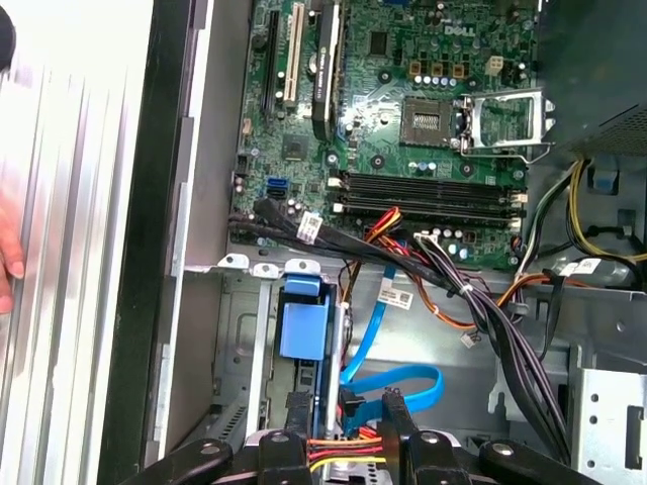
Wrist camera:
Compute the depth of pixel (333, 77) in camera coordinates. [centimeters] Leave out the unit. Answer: 27.4
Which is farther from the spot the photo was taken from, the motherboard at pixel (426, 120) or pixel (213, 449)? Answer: motherboard at pixel (426, 120)
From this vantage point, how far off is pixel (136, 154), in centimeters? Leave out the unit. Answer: 18.6
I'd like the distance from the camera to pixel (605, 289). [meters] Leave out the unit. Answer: 0.225
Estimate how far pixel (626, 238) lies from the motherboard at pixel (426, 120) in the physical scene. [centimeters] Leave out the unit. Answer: 19.6
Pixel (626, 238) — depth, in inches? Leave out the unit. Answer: 13.1
